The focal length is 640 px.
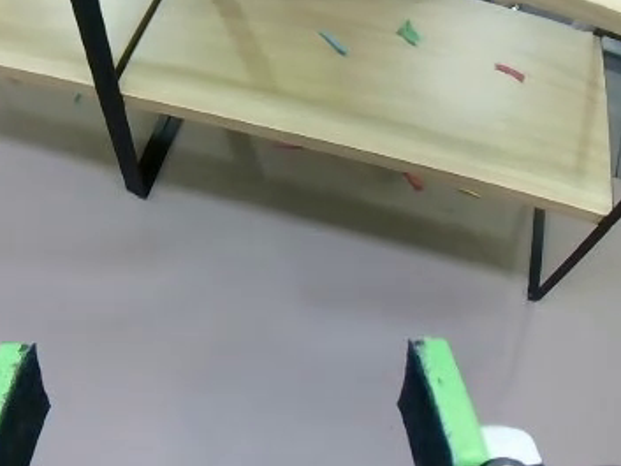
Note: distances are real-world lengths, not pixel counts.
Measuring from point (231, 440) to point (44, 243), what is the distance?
10.17 inches

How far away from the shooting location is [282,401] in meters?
0.53

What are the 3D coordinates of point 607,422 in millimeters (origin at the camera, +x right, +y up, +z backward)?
(287, -182, -547)

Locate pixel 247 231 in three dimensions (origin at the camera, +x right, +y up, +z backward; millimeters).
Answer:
(-60, 1, -601)

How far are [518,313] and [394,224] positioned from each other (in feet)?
0.49

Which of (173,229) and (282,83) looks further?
(173,229)

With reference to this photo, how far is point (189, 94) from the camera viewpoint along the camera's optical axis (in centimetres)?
46.8

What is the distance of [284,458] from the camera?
514 mm

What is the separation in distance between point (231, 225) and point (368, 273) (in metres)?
0.14

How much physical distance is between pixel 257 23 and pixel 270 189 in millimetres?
174

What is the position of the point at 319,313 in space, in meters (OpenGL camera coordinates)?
(0.009, -0.073, -0.572)

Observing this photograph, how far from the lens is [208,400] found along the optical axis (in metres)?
0.53

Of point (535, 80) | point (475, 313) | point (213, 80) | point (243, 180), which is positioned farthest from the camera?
point (243, 180)

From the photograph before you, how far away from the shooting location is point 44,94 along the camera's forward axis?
2.132 ft

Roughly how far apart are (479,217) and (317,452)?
0.28 metres

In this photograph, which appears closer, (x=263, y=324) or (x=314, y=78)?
(x=314, y=78)

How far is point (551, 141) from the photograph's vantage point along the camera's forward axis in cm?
48.0

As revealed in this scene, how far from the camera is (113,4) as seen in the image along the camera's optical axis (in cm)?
50.9

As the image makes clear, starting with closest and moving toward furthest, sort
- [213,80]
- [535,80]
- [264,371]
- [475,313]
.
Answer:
[213,80], [535,80], [264,371], [475,313]

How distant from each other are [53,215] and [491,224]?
436mm

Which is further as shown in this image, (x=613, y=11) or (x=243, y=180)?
(x=243, y=180)

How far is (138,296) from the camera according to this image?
56.2cm

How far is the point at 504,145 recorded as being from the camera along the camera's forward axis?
0.47 meters
